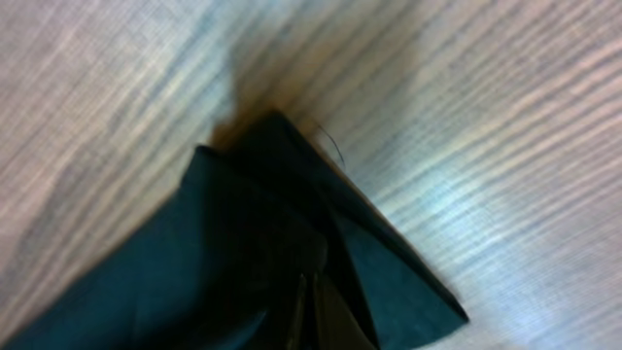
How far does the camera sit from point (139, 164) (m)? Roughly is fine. Approximately 0.16m.
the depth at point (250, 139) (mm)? Approximately 155mm.
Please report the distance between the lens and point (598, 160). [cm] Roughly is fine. Approximately 16cm.
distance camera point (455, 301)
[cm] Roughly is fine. Approximately 20cm.
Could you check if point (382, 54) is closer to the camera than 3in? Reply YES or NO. NO.
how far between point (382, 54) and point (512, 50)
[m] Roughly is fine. Approximately 0.06m.
